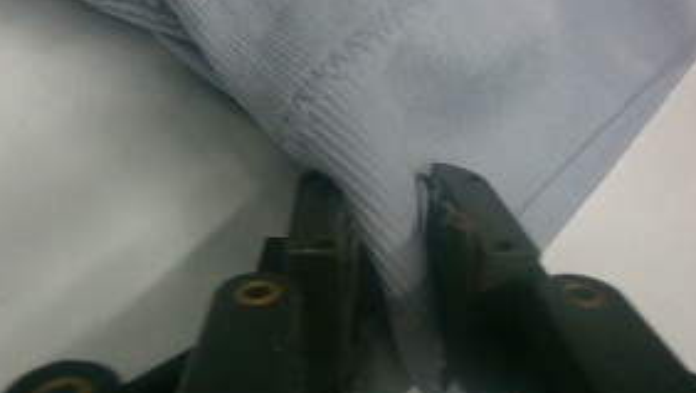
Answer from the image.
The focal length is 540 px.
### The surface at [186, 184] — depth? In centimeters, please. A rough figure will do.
~11 cm.

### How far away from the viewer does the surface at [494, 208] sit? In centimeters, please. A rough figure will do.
~8 cm.

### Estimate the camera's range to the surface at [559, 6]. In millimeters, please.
~123 mm.

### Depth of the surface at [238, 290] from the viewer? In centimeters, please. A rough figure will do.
~7 cm.

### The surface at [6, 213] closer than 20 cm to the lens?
Yep.

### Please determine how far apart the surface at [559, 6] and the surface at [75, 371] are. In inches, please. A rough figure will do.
~5 in.

